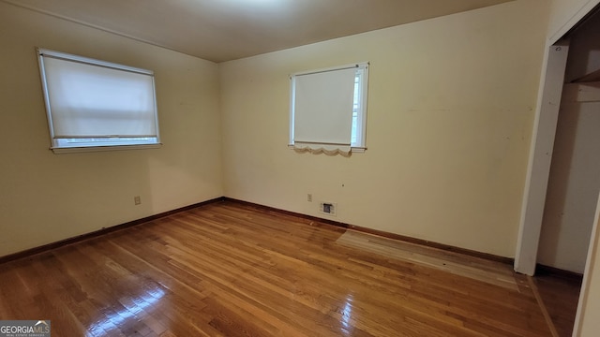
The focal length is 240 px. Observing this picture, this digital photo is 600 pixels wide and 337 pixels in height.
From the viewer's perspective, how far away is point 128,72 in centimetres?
295

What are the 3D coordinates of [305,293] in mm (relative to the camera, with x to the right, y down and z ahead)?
(40, 979, 1863)

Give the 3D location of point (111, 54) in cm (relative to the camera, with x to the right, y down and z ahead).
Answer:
(-221, -133, 279)

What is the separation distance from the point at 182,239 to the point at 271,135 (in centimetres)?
184

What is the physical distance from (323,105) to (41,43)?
2.95m

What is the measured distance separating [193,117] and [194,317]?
296 cm

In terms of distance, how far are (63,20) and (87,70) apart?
1.59 ft

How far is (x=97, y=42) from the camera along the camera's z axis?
8.73ft

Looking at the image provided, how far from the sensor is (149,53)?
314cm

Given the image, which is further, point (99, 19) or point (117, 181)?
point (117, 181)

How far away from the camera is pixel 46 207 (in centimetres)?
245

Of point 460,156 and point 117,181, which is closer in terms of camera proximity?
point 460,156

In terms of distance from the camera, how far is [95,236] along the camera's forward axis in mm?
2809

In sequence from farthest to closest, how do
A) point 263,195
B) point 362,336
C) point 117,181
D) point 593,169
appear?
point 263,195
point 117,181
point 593,169
point 362,336

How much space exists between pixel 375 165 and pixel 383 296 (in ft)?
4.76

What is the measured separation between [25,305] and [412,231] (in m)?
3.40

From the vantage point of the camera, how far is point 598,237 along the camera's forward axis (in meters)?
1.08

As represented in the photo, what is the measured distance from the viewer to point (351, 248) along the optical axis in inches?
103

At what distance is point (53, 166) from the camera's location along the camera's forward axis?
2.47 metres

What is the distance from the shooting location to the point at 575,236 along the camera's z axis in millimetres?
2037

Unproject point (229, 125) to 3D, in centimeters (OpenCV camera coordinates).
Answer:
(-121, -73, 408)

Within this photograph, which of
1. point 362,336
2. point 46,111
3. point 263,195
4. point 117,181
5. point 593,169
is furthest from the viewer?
point 263,195

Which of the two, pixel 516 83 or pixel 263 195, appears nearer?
pixel 516 83
